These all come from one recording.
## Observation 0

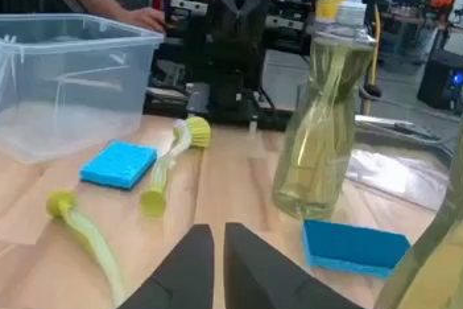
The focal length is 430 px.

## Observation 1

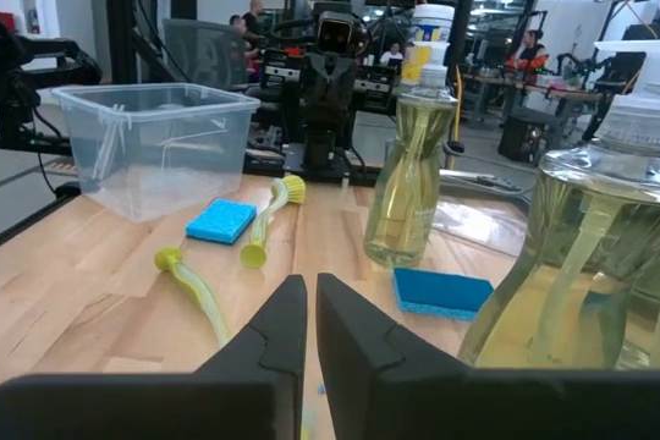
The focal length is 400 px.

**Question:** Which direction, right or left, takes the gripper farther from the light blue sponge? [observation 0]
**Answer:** left

